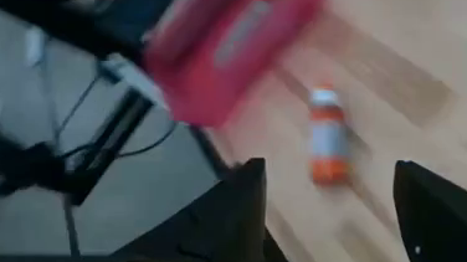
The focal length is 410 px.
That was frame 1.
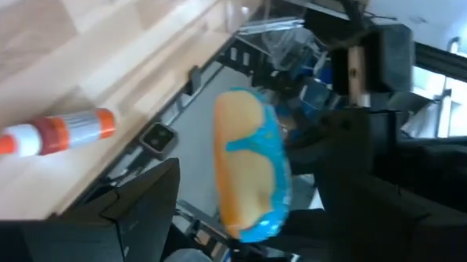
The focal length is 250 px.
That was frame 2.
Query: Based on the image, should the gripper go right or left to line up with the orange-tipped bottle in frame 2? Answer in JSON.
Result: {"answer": "left"}
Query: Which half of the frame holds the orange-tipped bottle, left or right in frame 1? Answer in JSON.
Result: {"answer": "right"}
